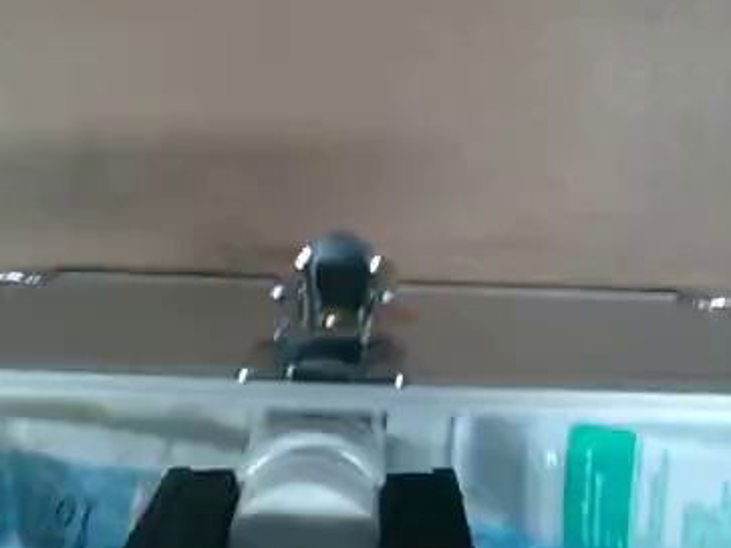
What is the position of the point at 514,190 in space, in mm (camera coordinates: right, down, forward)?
(50, -28, 262)

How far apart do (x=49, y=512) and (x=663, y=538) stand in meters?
0.14

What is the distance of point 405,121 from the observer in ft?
0.85

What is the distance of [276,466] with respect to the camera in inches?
5.26

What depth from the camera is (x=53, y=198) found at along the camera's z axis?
27.3 cm

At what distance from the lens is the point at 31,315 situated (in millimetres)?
207

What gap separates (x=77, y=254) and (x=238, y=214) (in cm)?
6.1

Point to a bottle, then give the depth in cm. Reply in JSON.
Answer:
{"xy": [305, 478], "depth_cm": 12.9}

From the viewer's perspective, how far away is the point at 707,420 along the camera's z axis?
15.2 cm

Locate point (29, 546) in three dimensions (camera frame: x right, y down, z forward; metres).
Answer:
(-0.079, 0.064, 0.182)

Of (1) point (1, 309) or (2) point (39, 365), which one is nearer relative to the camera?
(2) point (39, 365)

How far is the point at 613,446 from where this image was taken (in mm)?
165

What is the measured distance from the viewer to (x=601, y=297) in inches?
9.98

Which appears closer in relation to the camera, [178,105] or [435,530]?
[435,530]

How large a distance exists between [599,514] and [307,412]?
69 millimetres

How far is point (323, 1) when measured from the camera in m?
0.26

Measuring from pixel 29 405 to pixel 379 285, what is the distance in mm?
84

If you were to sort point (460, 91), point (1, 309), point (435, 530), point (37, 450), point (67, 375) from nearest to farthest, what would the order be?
point (435, 530) → point (67, 375) → point (37, 450) → point (1, 309) → point (460, 91)
